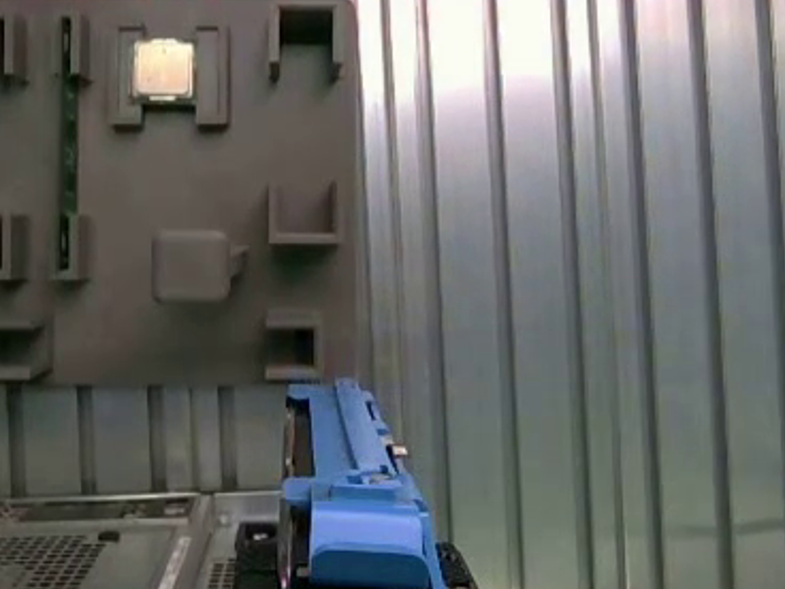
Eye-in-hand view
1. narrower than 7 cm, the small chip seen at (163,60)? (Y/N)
Y
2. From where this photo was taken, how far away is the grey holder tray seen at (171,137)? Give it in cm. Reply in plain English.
Seen from the camera, the grey holder tray seen at (171,137) lies at a depth of 47 cm.
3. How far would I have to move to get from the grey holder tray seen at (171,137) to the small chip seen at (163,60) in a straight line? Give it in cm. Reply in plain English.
The direct distance between the grey holder tray seen at (171,137) and the small chip seen at (163,60) works out to 4 cm.
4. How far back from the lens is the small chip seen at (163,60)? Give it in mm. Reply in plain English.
The z-distance from the camera to the small chip seen at (163,60) is 459 mm.
